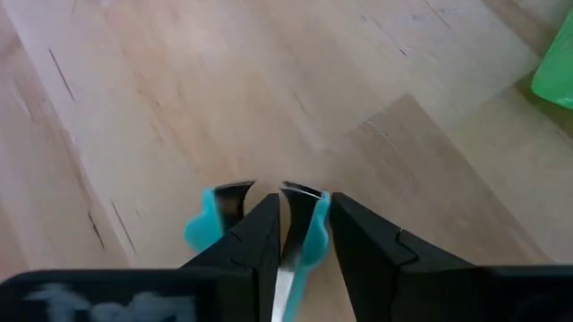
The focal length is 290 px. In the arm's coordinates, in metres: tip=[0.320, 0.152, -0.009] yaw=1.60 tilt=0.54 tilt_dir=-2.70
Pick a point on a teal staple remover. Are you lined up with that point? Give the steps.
Teal staple remover: at (304, 234)
Going straight down, the gripper lands at: (313, 209)
Error right in the image ≈ -0.002 m
Error up in the image ≈ -0.008 m
Image right, in the arm's axes = (cos(yaw), sin(yaw)) = (cos(1.60), sin(1.60)) = (-0.029, 1.000)
Image up, in the arm's axes = (-sin(yaw), cos(yaw)) = (-1.000, -0.029)
Move = error right × image right + error up × image up = -0.002 × (-0.029, 1.000) + (-0.008) × (-1.000, -0.029) = (0.008, -0.002) m
Target = tip + move = (0.320, 0.152) + (0.008, -0.002) = (0.328, 0.150) m
Length of the move = √(0.008² + (-0.002)²) = 0.008 m
Lined up (within 0.02 m)? 0.008 < 0.02, so yes
